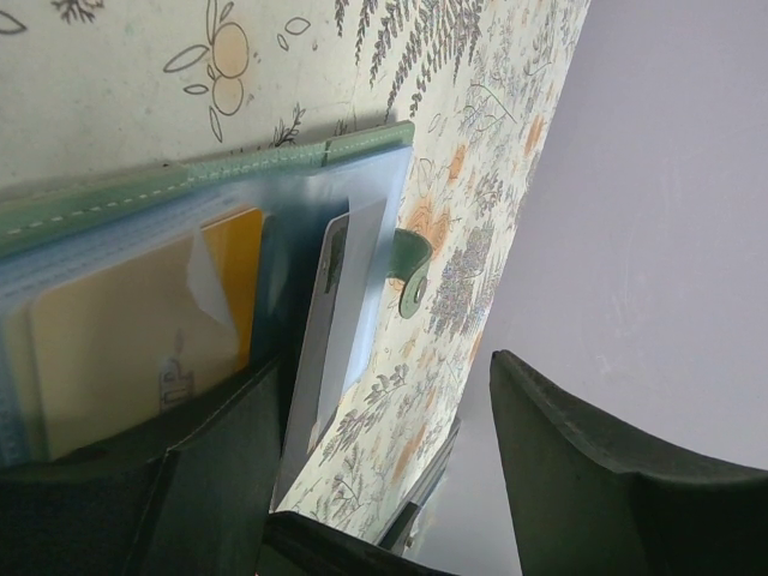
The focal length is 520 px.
In this picture, how far from the camera is the orange card at (127, 348), in cm? -> 8.2 cm, roughly.
quick check: the orange card at (127, 348) left or right of the tool tip -> I'm going with left.
